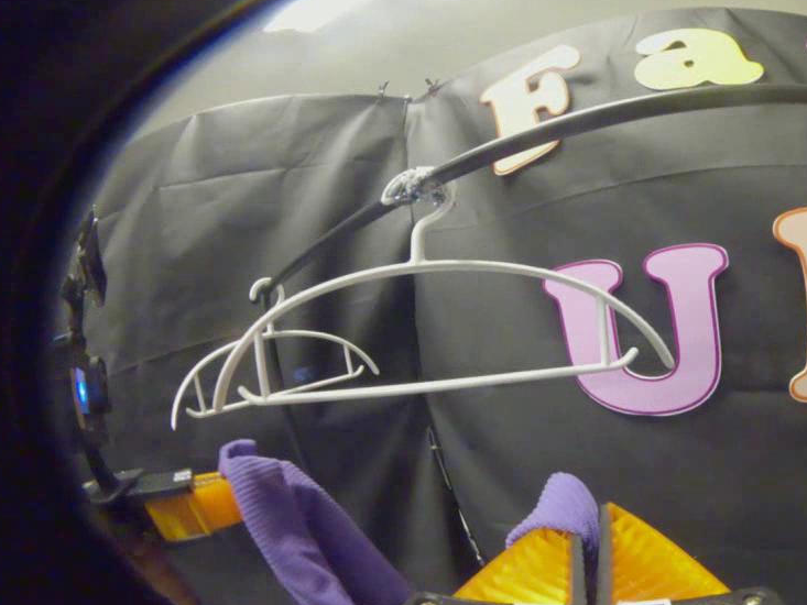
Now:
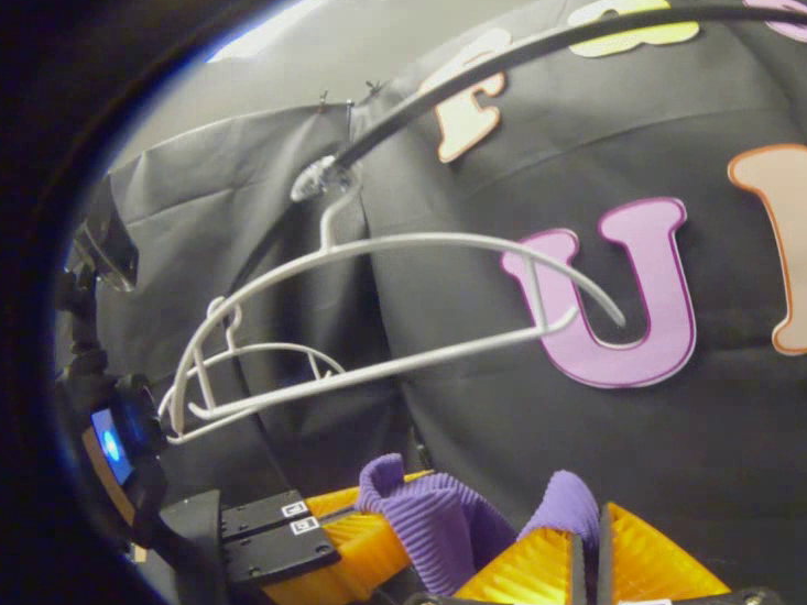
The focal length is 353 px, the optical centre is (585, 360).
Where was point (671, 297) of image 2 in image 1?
[702, 337]
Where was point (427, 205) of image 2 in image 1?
[476, 215]
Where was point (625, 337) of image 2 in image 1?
[655, 369]
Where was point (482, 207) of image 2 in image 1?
[532, 226]
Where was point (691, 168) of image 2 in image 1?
[738, 217]
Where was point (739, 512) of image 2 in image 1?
[733, 540]
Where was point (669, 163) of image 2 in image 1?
[718, 209]
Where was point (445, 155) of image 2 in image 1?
[500, 168]
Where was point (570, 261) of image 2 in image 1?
[614, 292]
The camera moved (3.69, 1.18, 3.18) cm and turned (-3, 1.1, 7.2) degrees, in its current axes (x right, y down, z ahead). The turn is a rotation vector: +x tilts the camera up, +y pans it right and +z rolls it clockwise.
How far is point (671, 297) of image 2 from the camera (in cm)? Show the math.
Same point in image 1: (702, 337)
Lens distortion: too large to triangulate
Estimated depth ≈ 45.0 cm
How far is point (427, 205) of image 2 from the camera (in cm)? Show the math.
Same point in image 1: (476, 215)
Lens distortion: too large to triangulate
Estimated depth ≈ 57.3 cm
